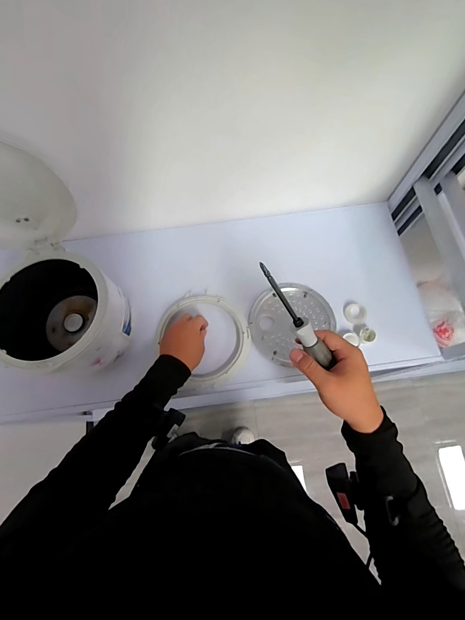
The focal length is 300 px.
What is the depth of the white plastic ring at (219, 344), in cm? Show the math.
Edge pixels: (184, 295), (237, 372)
Real span ≈ 19.9 cm
Apparent span = √((237 - 184)² + (372 - 295)²) = 93 px
Distance from the camera = focal length × real span / apparent span = 300 × 19.9 / 93 = 64.2 cm
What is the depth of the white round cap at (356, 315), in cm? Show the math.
Edge pixels: (343, 313), (367, 313)
Real span ≈ 5.2 cm
Apparent span = 367 - 343 = 24 px
Distance from the camera = focal length × real span / apparent span = 300 × 5.2 / 24 = 65.0 cm
